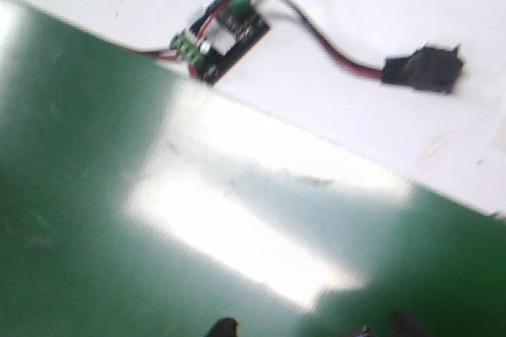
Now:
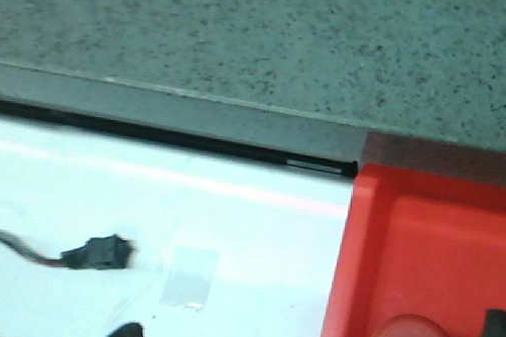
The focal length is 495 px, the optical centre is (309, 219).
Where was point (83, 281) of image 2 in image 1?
[393, 99]
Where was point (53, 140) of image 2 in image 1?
out of view
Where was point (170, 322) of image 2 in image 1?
[503, 171]
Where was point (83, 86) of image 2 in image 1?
out of view
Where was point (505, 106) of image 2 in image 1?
out of view
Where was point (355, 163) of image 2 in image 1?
out of view
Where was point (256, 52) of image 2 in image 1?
out of view
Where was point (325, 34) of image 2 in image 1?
out of view
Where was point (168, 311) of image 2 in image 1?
[501, 158]
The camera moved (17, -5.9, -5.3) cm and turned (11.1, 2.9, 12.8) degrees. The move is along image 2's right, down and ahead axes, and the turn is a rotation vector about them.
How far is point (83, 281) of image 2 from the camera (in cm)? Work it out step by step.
In image 1: (393, 99)
Lens distortion: small
With the camera's turn undone = (393, 99) rotated by (-11.1, -2.9, -12.8) degrees = (348, 185)
Disparity in x = 348 - 83 = 265 px
Pixels from centre = 348 - 309 = 39 px
Depth = (focal length × move right - pixels from centre × move ahead) / disparity = (495 × 17 - 39 × (-5.3)) / 265 = (8415 - (-206.7)) / 265 = 8621.7 / 265 = 32.5 cm
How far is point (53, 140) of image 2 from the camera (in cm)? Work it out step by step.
In image 1: out of view, so can't triangulate
Depth by eye ≈ 36.6 cm
